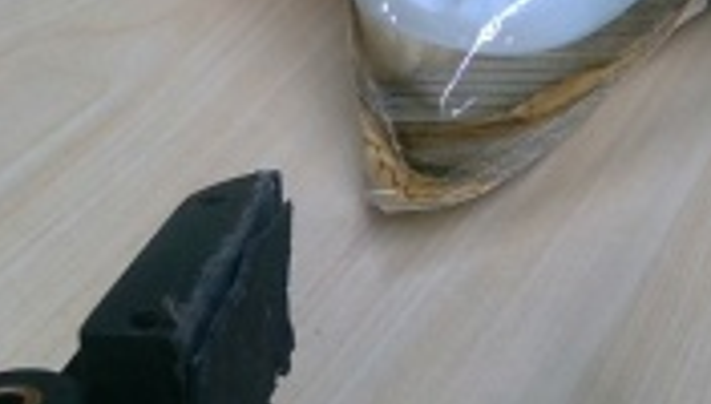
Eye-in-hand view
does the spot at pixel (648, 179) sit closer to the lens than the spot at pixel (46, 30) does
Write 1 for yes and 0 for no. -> 1
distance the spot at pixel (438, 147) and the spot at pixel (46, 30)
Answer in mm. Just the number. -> 105
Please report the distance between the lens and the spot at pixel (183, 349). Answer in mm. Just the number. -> 71
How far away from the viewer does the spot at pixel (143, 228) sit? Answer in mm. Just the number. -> 184
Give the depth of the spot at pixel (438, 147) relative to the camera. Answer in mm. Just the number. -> 179
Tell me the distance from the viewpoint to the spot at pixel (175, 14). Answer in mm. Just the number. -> 223
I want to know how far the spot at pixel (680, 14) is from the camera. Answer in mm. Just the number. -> 186
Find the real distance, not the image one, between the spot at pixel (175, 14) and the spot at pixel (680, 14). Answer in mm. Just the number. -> 122
